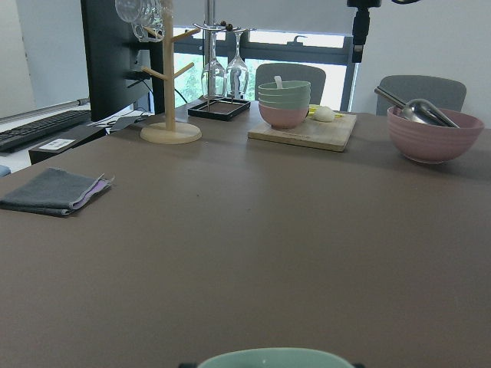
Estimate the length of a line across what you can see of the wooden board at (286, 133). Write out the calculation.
Physical size ≈ 26.3 cm
Edges: (248, 133), (350, 133)
Size in the image = 350 - 248 = 102 px
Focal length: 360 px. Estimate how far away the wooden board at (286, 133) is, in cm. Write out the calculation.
Distance = focal length × physical size / size in the image = 360 × 26.3 / 102 = 92.8 cm
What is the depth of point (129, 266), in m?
0.418
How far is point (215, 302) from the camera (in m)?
0.371
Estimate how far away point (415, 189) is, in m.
0.648
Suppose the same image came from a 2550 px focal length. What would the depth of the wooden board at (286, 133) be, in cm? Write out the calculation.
Distance = focal length × physical size / size in the image = 2550 × 26.3 / 102 = 657.5 cm
